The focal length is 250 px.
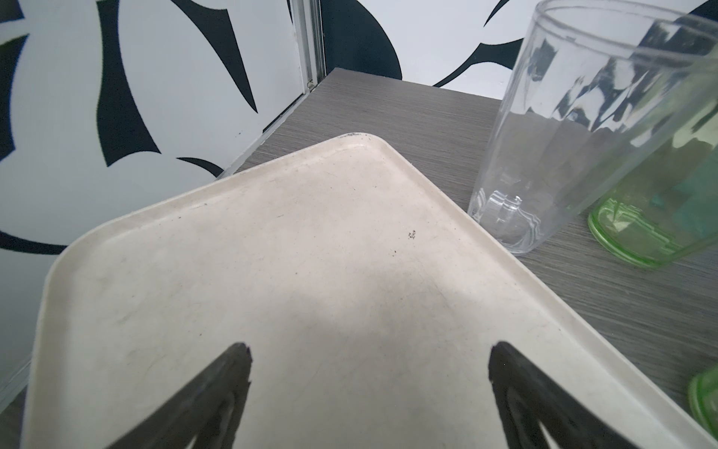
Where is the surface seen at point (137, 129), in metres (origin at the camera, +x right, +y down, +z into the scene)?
(-0.192, -0.068, 0.210)

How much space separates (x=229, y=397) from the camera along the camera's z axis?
83 mm

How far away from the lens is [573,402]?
66mm

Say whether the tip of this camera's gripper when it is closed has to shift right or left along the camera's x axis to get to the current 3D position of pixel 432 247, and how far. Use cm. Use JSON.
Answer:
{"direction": "right", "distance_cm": 5.2}

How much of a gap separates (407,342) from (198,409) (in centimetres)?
11.4

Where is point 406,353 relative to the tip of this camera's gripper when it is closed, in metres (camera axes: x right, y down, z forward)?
(0.024, 0.027, 0.056)

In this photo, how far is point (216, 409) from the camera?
0.08 m

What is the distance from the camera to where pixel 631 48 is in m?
0.09

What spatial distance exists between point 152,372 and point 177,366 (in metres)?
0.01

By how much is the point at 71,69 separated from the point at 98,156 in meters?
0.06

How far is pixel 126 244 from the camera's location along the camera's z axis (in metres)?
0.19

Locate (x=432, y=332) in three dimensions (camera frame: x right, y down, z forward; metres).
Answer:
(0.043, 0.069, 0.159)

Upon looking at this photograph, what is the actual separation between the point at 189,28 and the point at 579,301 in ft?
1.24

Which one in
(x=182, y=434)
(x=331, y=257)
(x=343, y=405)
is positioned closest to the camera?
(x=182, y=434)

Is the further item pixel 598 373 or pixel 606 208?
pixel 606 208

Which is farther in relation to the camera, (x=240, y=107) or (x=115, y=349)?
(x=240, y=107)

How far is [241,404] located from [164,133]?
239 millimetres

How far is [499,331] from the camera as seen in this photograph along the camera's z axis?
161 mm

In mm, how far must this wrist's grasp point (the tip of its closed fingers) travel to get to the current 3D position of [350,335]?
64

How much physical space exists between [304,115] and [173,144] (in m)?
0.14

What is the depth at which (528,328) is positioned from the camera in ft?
0.53

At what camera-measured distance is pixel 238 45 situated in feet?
0.90

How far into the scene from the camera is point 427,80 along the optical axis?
0.38m

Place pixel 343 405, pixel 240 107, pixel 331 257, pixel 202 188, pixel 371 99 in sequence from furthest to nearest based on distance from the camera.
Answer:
1. pixel 371 99
2. pixel 240 107
3. pixel 202 188
4. pixel 331 257
5. pixel 343 405

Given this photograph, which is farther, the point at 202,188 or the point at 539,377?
the point at 202,188

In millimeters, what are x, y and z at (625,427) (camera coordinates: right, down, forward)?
(138, 106, 133)

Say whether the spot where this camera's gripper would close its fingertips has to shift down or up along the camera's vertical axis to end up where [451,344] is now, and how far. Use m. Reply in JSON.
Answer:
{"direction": "down", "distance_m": 0.024}
